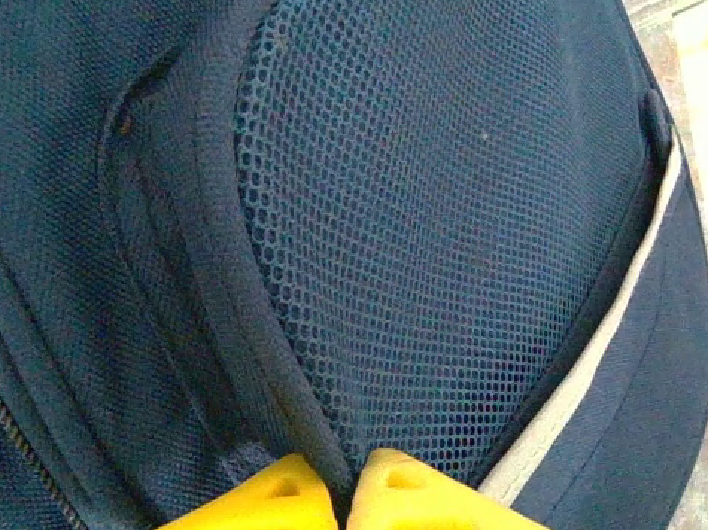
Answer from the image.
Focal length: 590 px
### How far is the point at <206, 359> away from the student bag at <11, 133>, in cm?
Best guess: 5.6 cm.

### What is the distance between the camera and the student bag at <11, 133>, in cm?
Roughly 10.7 cm.

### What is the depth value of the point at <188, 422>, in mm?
118 mm from the camera.

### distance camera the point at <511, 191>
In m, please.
Roughly 0.134 m.

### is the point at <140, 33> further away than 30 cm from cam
no

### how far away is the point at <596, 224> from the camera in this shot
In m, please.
I'd estimate 0.165 m.

